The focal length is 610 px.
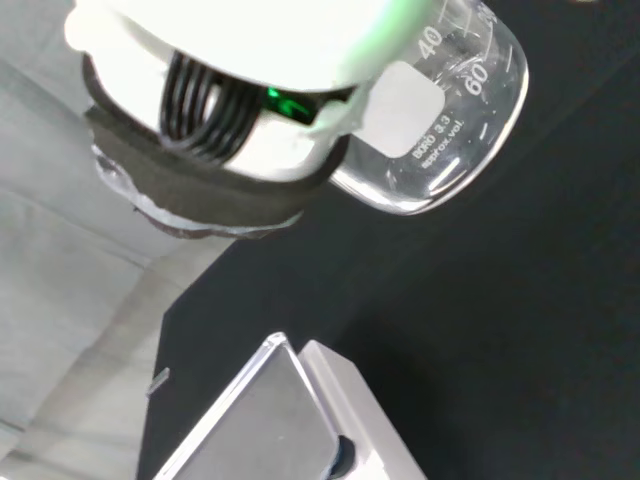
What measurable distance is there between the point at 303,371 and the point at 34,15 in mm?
775

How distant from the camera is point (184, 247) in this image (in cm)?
118.7

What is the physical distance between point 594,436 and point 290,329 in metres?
0.36

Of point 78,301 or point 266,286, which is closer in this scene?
point 266,286

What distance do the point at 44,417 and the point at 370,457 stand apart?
4.080 feet

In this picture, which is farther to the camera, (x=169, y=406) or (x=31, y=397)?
(x=31, y=397)

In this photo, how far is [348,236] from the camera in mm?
663

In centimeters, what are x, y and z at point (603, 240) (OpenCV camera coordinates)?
(18.5, 0.0, 40.5)

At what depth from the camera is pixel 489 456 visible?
38.2 centimetres

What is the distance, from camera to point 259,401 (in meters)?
0.48

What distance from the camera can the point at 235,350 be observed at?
0.72 meters

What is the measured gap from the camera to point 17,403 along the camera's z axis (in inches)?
51.05

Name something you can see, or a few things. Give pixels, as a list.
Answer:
- beaker (450,129)

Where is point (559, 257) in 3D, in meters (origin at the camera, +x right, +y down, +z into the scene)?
(0.164, 0.011, 0.425)

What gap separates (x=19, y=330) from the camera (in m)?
1.20

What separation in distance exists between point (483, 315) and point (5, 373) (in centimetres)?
112.7

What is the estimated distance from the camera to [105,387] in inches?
53.68

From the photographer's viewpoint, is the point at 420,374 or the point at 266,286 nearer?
the point at 420,374
